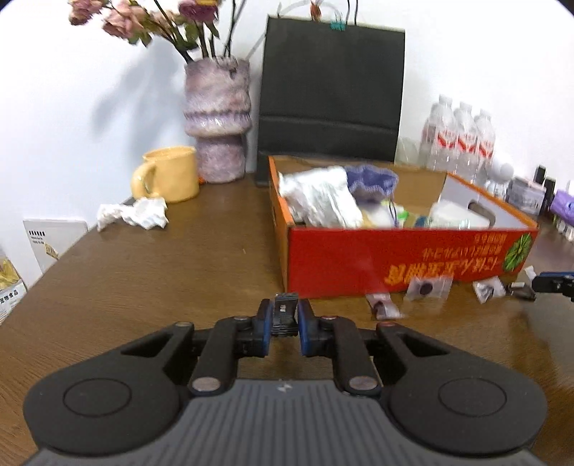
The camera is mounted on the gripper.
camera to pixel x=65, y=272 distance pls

~0.234 m

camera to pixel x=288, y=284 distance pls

~0.215 m

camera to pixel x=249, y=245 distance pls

~0.306 m

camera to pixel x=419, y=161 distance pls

~0.539 m

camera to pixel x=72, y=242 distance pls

~0.712 m

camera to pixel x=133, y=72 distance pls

~0.480 m

